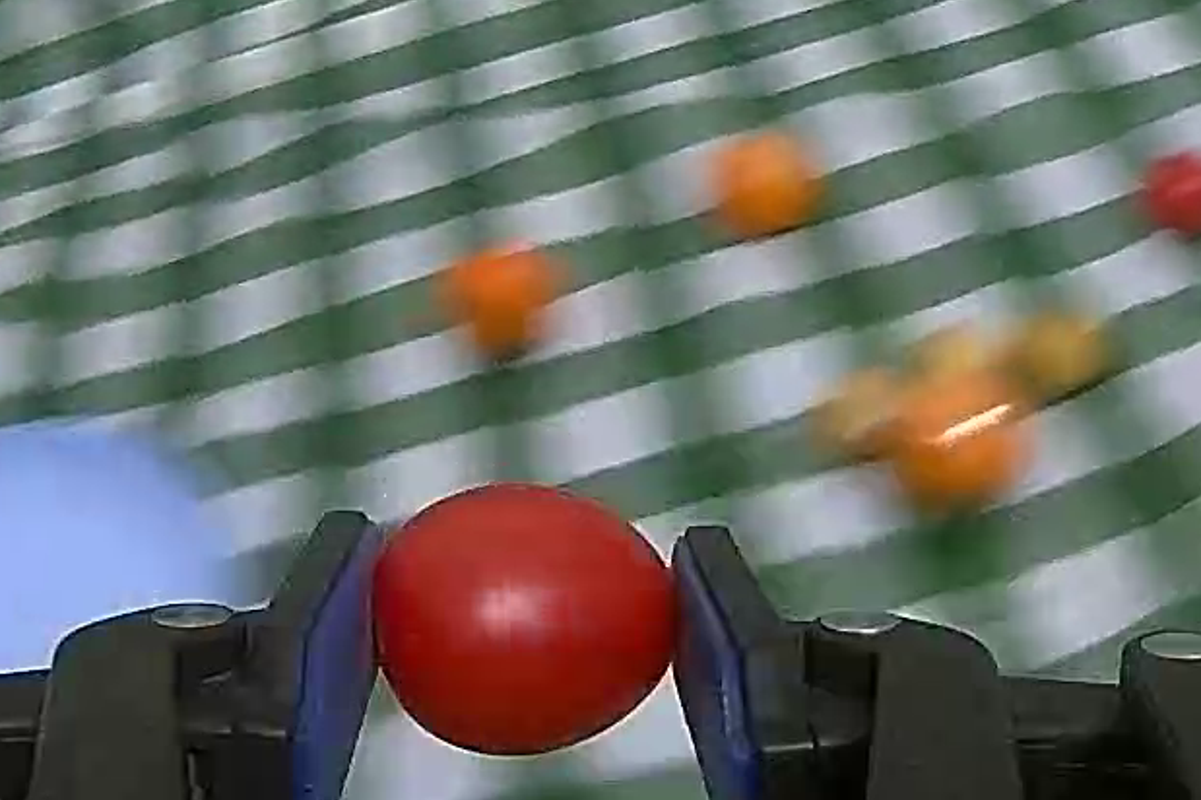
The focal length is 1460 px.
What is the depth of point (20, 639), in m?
0.431
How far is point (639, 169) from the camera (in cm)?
55.6
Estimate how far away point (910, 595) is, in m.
0.372
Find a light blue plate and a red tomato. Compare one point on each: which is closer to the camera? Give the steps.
Light blue plate: pixel (8, 538), depth ≈ 46.7 cm
Red tomato: pixel (515, 608), depth ≈ 12.5 cm
Comparison: 12.5 < 46.7
Closer to the camera: red tomato
